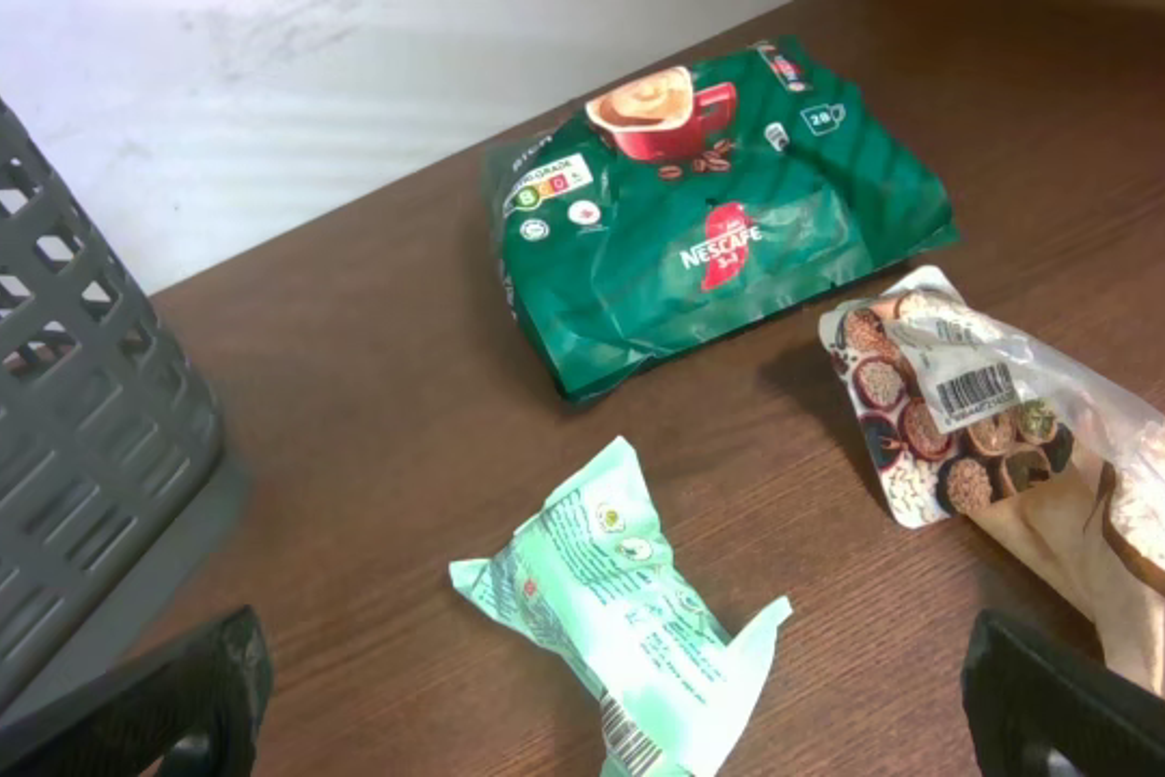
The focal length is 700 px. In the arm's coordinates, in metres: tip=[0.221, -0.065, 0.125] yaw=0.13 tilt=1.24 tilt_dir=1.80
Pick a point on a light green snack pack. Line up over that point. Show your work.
Light green snack pack: pixel (635, 616)
Where the gripper would land: below the image
Gap right in the image ≈ -0.022 m
Gap up in the image ≈ 0.060 m
Image right, in the arm's axes = (cos(yaw), sin(yaw)) = (cos(0.13), sin(0.13)) = (0.992, 0.130)
Image up, in the arm's axes = (-sin(yaw), cos(yaw)) = (-0.130, 0.992)
Move = gap right × image right + gap up × image up = -0.022 × (0.992, 0.130) + 0.060 × (-0.130, 0.992) = (-0.030, 0.057) m
New position = tip + move = (0.221, -0.065) + (-0.030, 0.057) = (0.191, -0.008) m
Length of the move = √((-0.030)² + 0.057²) = 0.064 m
Lined up to begin with (within 0.02 m)? 0.064 ≥ 0.02, so no
